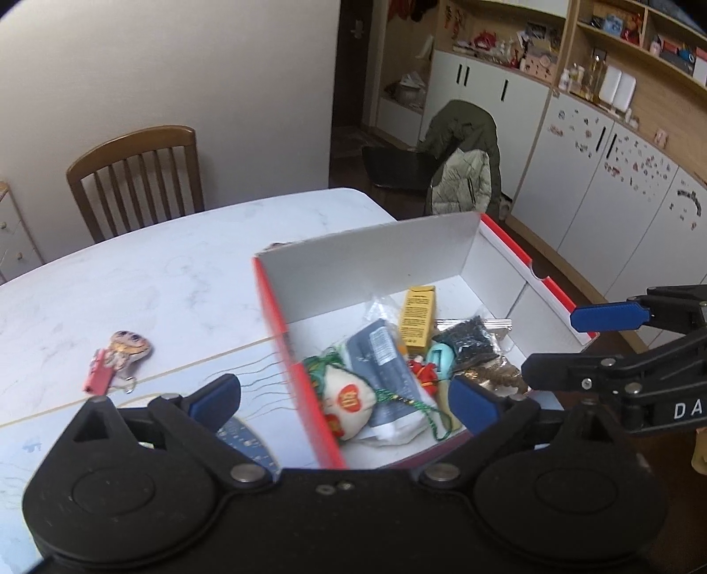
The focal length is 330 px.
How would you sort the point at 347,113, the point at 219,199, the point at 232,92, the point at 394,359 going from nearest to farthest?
the point at 394,359
the point at 232,92
the point at 219,199
the point at 347,113

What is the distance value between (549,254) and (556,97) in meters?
0.931

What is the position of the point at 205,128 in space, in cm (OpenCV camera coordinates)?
(-49.2, -60.0, 95.4)

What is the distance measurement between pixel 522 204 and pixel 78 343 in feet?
7.007

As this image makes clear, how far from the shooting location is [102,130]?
2.436 ft

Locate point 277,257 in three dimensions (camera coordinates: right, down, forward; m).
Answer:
(-0.064, -0.041, 0.299)

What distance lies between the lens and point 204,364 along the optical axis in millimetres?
328

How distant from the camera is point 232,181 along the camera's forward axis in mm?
1154

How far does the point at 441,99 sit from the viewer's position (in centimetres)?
198.9

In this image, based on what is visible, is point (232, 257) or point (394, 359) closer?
point (394, 359)

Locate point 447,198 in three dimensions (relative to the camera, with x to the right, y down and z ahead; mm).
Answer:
(408, -416, 1249)

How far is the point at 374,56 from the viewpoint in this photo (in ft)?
7.620

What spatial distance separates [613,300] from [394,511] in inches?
77.18

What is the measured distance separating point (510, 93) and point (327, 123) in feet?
4.005

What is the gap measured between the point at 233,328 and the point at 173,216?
2.900ft

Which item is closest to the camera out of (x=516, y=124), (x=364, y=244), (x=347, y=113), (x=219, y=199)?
(x=364, y=244)

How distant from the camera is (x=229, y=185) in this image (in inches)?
45.75

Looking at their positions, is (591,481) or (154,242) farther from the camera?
(154,242)

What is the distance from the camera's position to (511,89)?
1.479m

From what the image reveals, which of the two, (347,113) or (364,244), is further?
(347,113)

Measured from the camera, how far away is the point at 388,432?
26.5cm

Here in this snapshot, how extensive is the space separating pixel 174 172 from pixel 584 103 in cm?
188.7

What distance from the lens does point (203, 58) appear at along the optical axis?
0.770 meters
